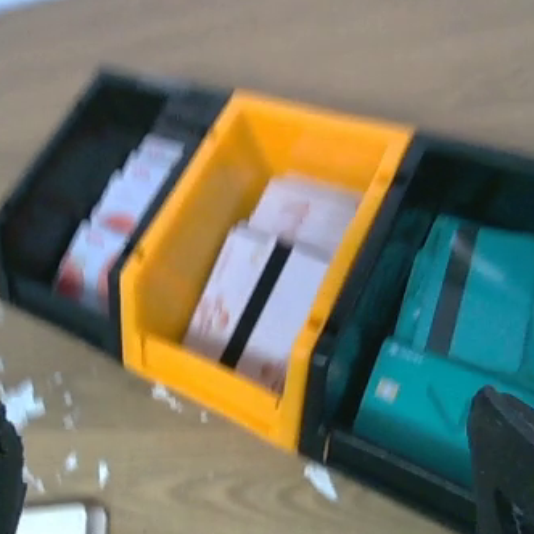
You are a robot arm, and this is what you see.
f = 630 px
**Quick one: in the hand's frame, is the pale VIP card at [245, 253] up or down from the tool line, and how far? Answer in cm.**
It's 12.7 centimetres down.

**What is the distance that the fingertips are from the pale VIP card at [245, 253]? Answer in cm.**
Something like 30.9 centimetres.

